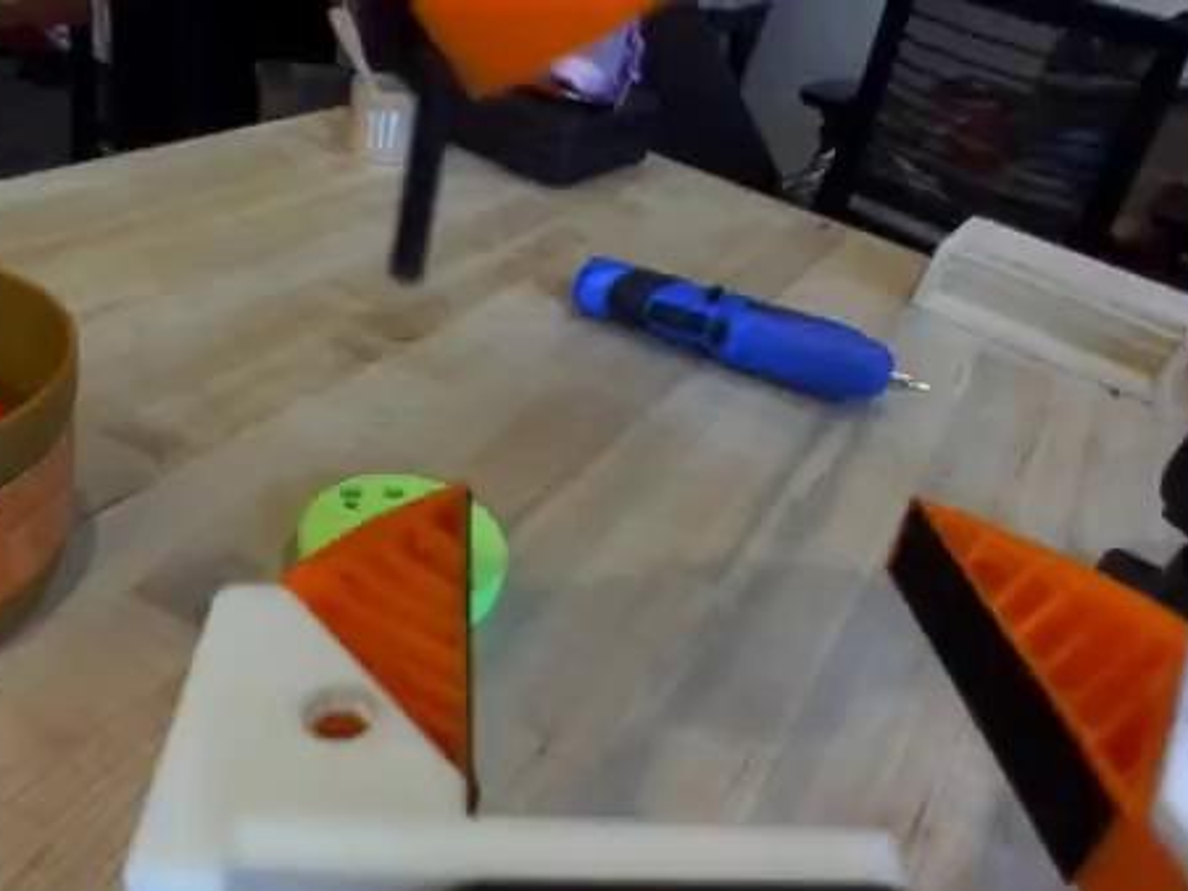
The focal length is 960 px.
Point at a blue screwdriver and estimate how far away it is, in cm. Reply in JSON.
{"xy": [791, 346], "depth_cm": 59.7}
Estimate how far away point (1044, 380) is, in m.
0.699
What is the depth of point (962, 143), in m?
1.650
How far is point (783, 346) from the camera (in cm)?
59.8
